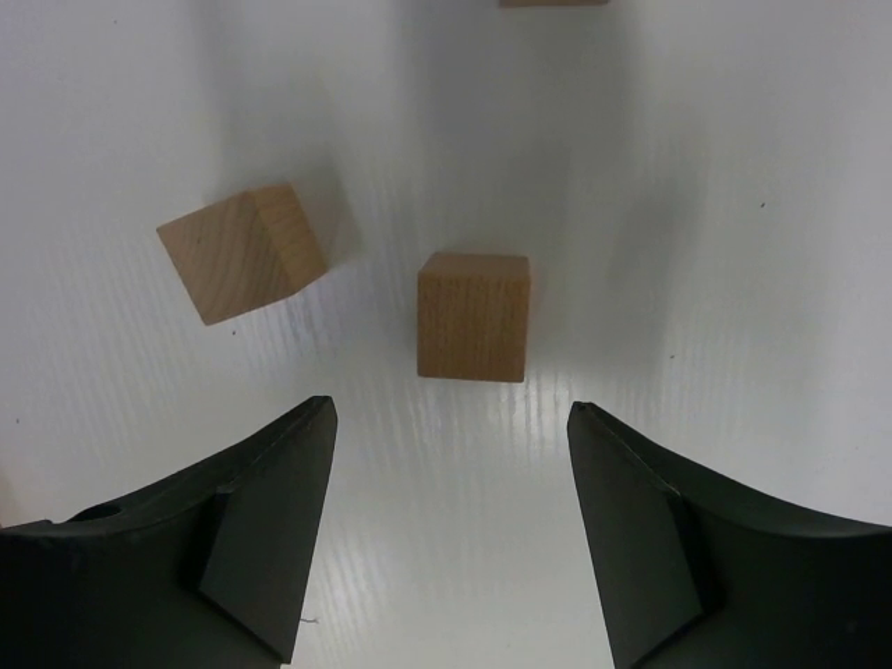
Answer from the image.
**To grasp the block, what opening width is needed?**
approximately 3 cm

**i need the depth for the block**
approximately 15 cm

